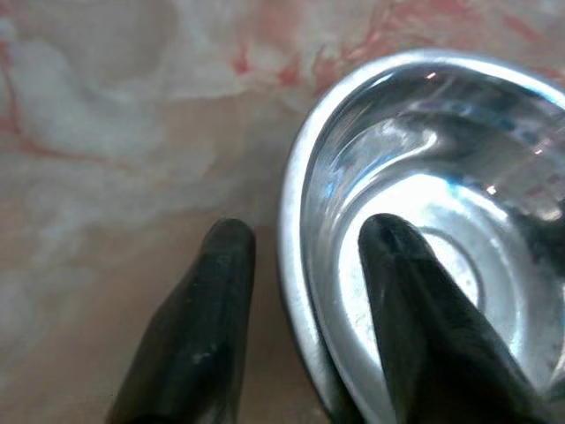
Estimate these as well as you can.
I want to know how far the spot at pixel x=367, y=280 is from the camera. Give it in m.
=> 0.091m.
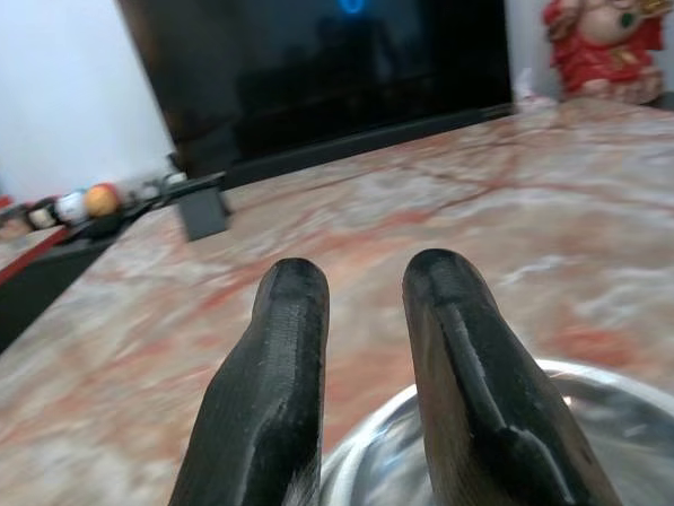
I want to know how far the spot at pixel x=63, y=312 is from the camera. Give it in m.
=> 0.545m.
